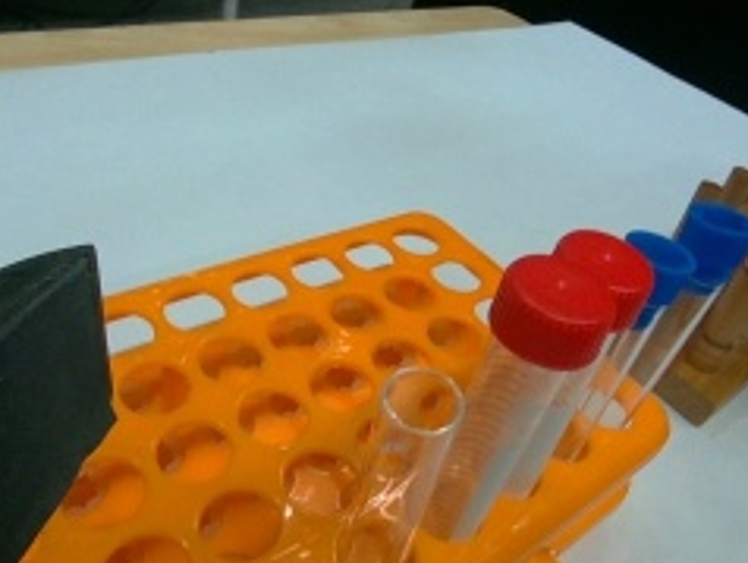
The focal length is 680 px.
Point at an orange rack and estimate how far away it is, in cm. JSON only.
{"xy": [262, 341], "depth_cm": 19.9}
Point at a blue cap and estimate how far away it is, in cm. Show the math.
Pixel: (715, 234)
Opposite edges: (694, 290), (727, 208)
Apparent span = √((727 - 694)² + (290 - 208)²) = 88 px
Physical span ≈ 2.2 cm
Depth = focal length × physical span / apparent span = 680 × 2.2 / 88 = 17.0 cm
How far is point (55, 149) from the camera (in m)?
0.337
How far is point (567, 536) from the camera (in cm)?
20.3
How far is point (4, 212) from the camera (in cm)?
29.3
